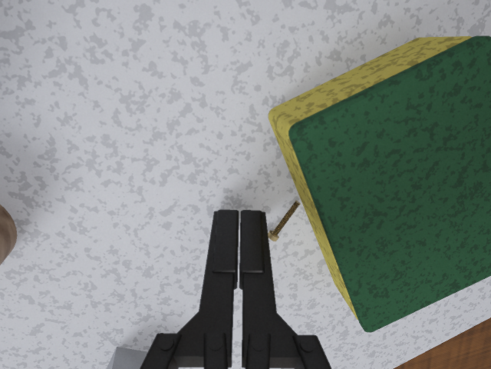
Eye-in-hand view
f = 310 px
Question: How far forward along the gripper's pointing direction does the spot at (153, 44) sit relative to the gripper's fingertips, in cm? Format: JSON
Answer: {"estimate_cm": 2.7}

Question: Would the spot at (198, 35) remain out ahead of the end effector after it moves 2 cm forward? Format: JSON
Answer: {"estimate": true}

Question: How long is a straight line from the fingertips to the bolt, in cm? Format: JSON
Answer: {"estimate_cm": 2.3}

